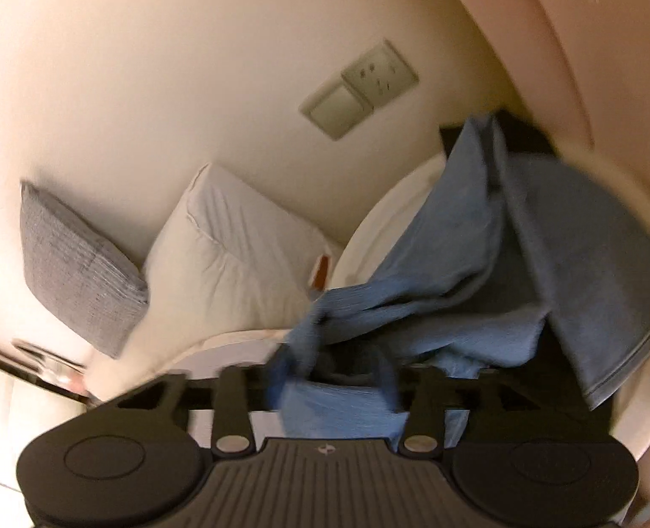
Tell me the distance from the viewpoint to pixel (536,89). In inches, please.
It's roughly 10.5 inches from the lens.
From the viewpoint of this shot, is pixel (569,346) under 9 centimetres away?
No
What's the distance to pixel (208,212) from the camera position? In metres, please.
It's 0.471 metres away.
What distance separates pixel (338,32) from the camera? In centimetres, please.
Looks like 35.0 centimetres.
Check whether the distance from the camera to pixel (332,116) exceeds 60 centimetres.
No
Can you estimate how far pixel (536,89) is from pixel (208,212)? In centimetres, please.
Close to 49.0 centimetres.
